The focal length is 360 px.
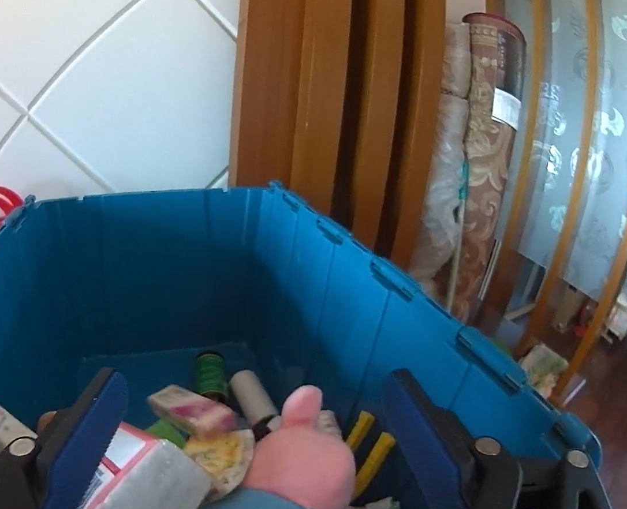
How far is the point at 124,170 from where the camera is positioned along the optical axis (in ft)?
2.137

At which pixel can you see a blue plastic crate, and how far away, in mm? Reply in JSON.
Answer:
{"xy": [159, 271], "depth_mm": 539}

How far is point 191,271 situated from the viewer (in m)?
0.565

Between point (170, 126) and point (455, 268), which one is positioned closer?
point (170, 126)

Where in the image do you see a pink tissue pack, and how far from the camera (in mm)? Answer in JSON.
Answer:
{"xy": [133, 502], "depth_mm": 113}

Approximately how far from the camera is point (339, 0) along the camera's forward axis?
590mm

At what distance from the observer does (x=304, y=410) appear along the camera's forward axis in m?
0.233

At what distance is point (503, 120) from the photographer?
855mm

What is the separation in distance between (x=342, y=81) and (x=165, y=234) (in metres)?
0.464

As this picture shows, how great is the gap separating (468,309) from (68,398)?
112.1cm

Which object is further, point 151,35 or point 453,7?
point 453,7

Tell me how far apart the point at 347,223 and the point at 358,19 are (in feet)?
1.605

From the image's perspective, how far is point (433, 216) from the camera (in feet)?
3.046

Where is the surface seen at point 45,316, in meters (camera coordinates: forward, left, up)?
(0.378, 0.360, -0.082)

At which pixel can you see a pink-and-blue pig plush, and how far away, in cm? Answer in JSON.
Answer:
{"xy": [262, 508], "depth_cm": 15.3}

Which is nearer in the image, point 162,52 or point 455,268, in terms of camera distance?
point 162,52

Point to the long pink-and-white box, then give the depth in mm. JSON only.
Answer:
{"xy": [193, 408], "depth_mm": 258}

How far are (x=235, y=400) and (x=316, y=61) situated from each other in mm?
634

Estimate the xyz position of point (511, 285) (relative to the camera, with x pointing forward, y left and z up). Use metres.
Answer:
(1.194, -0.757, -0.107)

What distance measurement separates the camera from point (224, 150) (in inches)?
29.52

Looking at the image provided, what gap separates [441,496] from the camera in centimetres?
6.9
